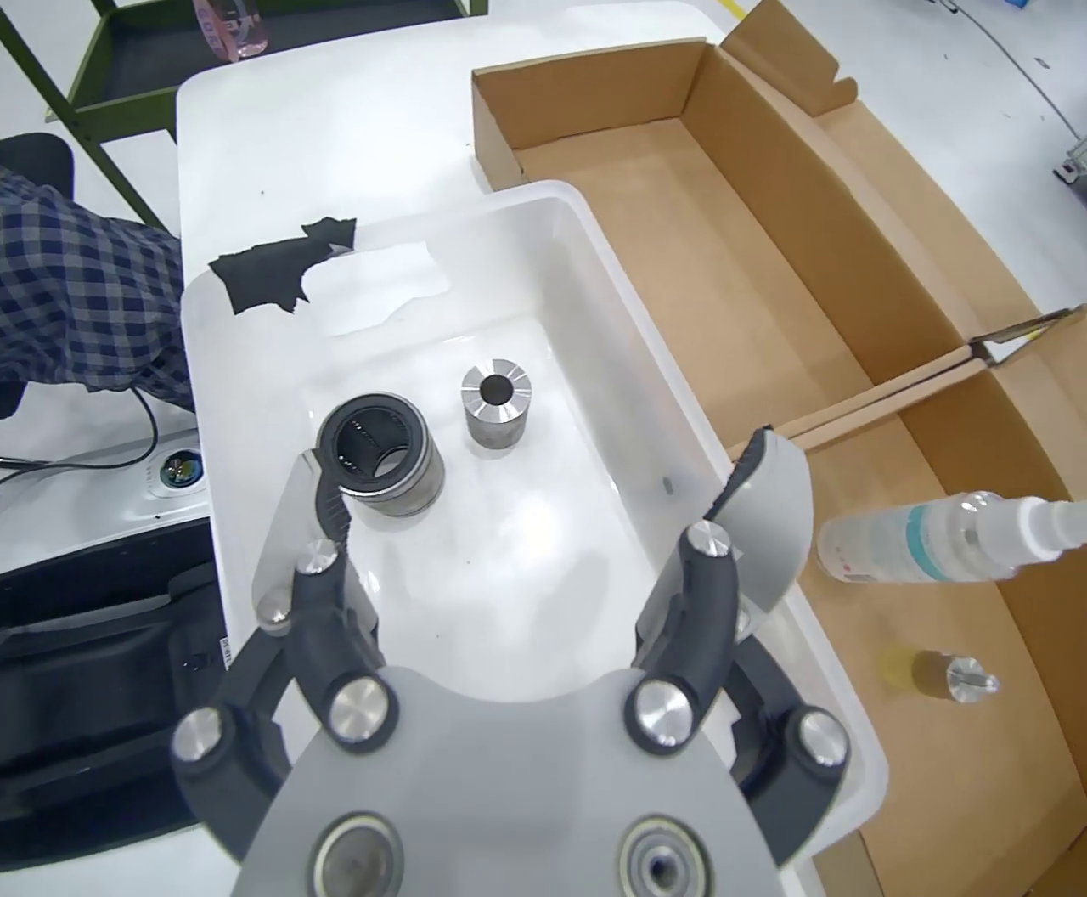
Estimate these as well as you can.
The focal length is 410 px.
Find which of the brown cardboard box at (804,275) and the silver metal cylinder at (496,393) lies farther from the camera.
The brown cardboard box is further.
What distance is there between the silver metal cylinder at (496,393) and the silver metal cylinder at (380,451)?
Around 0.073 m.
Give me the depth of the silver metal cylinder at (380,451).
I'd say 0.229 m.
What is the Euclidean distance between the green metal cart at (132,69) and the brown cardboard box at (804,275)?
About 1.081 m apart.
